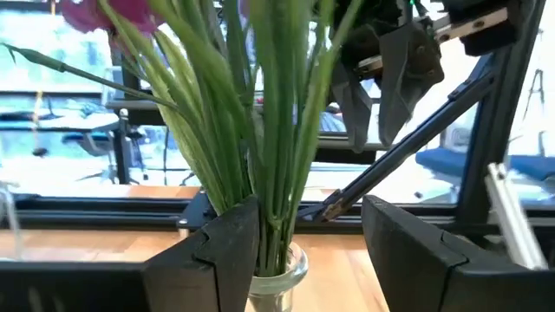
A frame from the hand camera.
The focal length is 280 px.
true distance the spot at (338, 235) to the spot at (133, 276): 395 millimetres
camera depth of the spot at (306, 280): 310 millimetres
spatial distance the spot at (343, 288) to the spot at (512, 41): 263 millimetres
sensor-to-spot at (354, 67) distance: 226 millimetres
